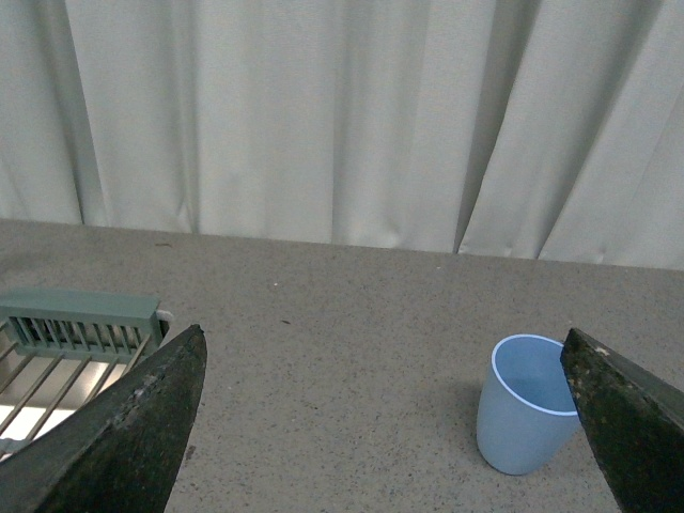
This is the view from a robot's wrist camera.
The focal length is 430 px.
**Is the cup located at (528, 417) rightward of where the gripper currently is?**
Yes.

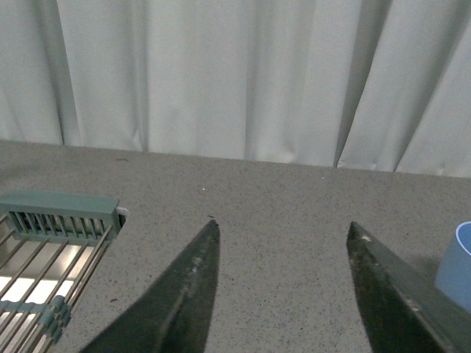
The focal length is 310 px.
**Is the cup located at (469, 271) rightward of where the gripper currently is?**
Yes.

